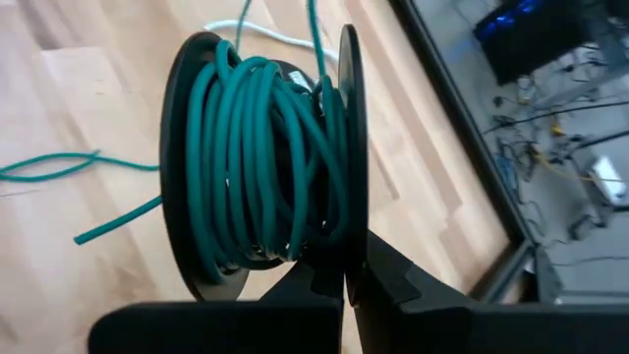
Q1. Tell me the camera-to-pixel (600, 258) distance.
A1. about 2.24 metres

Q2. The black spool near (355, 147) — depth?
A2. about 0.08 metres

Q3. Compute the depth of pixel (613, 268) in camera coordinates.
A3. about 2.30 metres

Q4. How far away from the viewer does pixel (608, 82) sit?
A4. about 1.91 metres

